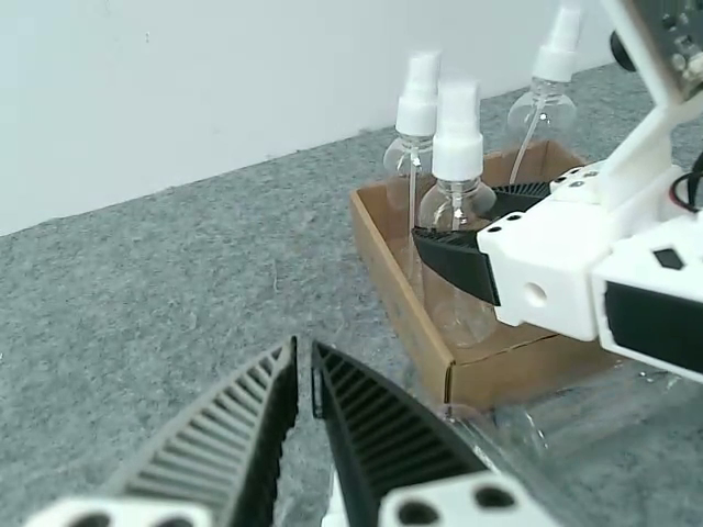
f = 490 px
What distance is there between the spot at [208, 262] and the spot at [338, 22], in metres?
Looks like 0.273m.

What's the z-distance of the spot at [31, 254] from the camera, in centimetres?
Depth: 45.7cm.

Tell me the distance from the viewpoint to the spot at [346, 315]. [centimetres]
The depth is 36.0cm.

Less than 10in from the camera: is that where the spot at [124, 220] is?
No

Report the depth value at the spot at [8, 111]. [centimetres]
Roughly 44.5cm.

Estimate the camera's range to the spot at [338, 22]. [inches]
19.4in from the camera.

